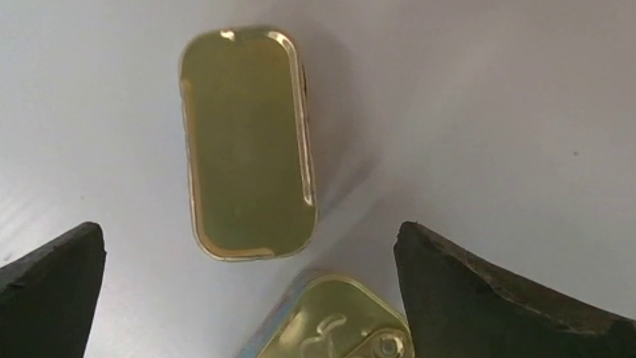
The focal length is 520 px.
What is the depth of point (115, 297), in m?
0.256
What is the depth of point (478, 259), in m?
0.113
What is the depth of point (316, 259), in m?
0.257
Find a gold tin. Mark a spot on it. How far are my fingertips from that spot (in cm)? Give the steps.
Where the fingertips would meet: at (248, 234), depth ~ 14.9 cm
Gold tin: at (252, 183), depth ~ 20.9 cm
Forward = object depth - fingertip depth = 20.9 - 14.9 = 6.0 cm
Right of the fingertips ~ 0.1 cm
Down from the fingertips ~ -1.4 cm
Total distance = sqrt(forward**2 + right**2 + down**2) = sqrt(6.0**2 + 0.1**2 + (-1.4)**2) = 6.2 cm
